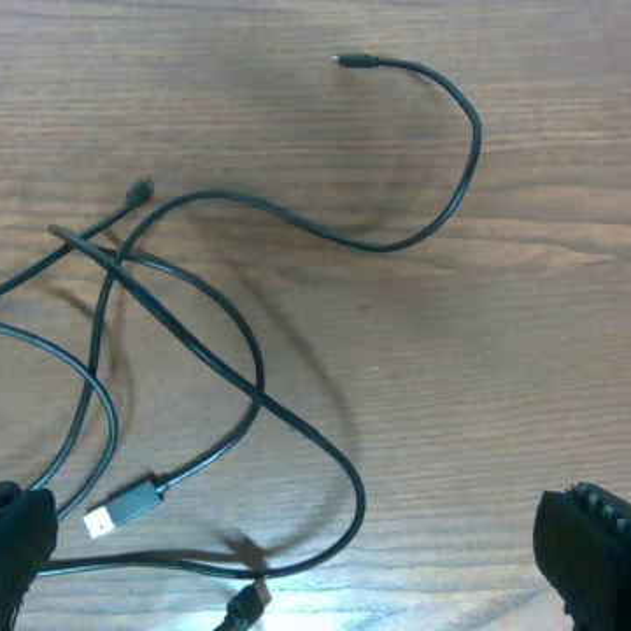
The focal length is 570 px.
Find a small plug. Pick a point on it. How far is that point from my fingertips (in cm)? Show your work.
Where the fingertips would meet: at (292, 517), depth ≈ 9.5 cm
Small plug: at (141, 498), depth ≈ 29.6 cm
Forward = object depth - fingertip depth = 29.6 - 9.5 = 20.1 cm
Right of the fingertips ≈ -8.1 cm
Down from the fingertips ≈ 6.1 cm
Distance = √(forward² + right² + down²) = √(20.1² + (-8.1)² + 6.1²) = 22.5 cm
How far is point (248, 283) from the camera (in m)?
0.333
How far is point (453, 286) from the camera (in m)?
0.340
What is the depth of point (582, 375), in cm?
33.2
